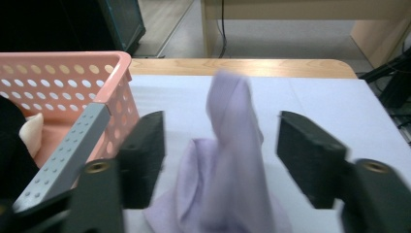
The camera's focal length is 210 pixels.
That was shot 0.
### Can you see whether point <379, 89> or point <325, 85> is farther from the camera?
Point <379, 89>

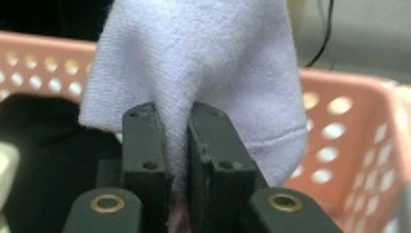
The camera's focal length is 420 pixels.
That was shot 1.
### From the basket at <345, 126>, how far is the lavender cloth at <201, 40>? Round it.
14 cm

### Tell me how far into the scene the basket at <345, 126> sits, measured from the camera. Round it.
22 cm

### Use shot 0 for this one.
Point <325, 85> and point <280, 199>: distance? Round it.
16 cm

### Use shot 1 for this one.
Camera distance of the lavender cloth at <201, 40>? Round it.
10 cm

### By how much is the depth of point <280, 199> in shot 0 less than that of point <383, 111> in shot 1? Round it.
4 cm

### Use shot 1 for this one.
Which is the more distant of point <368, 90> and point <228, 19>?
Point <368, 90>

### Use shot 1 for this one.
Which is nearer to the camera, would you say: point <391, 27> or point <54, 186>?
Point <54, 186>

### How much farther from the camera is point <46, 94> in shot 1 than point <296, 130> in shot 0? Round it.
18 cm

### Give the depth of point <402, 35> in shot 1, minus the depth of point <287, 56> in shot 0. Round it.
29 cm

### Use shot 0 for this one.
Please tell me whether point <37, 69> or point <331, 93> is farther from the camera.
Point <331, 93>

